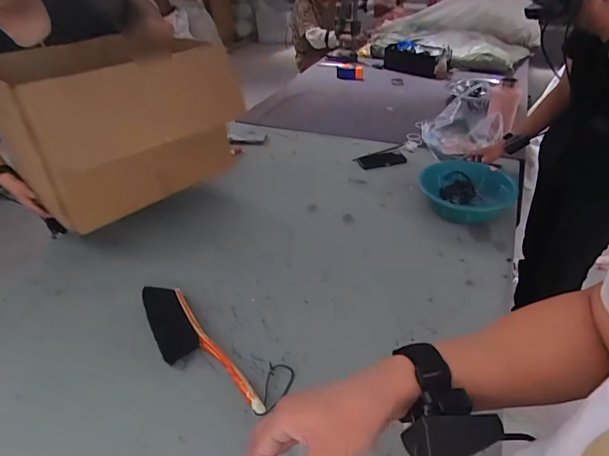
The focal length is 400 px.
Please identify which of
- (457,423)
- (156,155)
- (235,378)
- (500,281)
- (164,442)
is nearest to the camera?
(457,423)

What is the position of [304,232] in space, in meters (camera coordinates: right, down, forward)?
(-0.001, 0.013, 1.177)

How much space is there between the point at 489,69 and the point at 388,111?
2.731 ft

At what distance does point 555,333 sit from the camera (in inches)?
12.76

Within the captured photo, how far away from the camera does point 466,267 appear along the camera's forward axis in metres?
1.024

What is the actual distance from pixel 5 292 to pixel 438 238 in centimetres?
115.3

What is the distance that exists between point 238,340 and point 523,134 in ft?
3.565

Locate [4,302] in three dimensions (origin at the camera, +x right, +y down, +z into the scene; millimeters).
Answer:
(-763, 190, 1026)

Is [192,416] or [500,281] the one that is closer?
[192,416]

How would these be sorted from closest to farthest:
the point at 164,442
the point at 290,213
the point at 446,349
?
the point at 446,349 < the point at 164,442 < the point at 290,213

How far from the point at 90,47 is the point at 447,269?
135.7 cm

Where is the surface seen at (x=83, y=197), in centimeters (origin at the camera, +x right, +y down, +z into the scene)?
(-61.2, -8.5, 111.6)

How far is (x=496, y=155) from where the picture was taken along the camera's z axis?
1382 millimetres

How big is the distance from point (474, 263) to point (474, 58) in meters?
1.869

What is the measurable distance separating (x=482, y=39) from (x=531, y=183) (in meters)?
1.001

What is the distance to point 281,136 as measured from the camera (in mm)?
1931

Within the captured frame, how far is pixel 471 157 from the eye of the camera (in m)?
1.415

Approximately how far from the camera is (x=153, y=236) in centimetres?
111.2

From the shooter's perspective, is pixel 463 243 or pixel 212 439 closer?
pixel 212 439

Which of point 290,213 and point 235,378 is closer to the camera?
point 235,378

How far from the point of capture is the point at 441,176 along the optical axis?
1317 millimetres

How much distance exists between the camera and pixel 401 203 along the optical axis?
1.326 metres

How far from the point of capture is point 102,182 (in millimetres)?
1112
